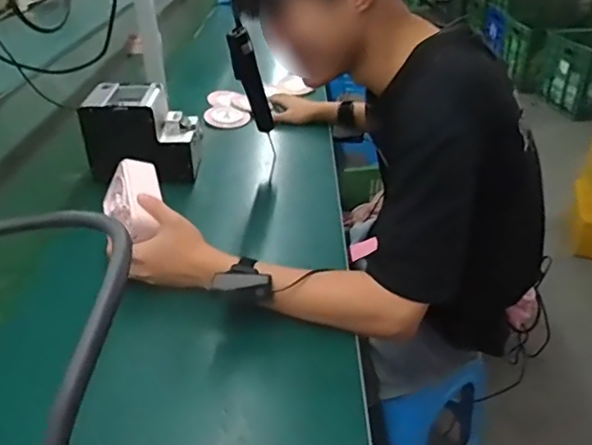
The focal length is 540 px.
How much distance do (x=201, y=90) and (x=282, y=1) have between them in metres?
1.49

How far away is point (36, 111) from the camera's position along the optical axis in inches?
56.20

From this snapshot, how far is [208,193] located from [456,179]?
0.98 metres

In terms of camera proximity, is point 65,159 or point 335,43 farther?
point 65,159

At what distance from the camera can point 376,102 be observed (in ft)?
2.65

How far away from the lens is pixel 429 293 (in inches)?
30.35

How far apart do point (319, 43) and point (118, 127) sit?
406 millimetres

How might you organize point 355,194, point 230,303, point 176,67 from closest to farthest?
point 230,303
point 355,194
point 176,67

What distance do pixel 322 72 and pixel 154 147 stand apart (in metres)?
0.36

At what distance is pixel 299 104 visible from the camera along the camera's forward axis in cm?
122.8

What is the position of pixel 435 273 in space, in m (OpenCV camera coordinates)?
(0.194, 0.071, 0.749)

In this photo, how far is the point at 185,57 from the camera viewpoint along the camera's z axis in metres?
2.04

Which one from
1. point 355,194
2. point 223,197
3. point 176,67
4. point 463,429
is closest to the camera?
point 463,429

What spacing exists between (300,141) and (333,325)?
2.181ft

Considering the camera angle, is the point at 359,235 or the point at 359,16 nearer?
the point at 359,16

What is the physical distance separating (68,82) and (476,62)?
163.4 cm

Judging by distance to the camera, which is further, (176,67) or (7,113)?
(176,67)

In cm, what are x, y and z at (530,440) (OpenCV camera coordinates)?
(58.3, 54.2, 132.6)

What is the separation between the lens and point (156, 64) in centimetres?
130.0

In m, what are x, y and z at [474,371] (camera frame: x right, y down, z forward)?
(0.373, 0.311, 1.120)

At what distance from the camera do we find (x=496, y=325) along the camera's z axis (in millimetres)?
907

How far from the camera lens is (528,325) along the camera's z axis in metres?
1.04

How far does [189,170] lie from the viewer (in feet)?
3.21
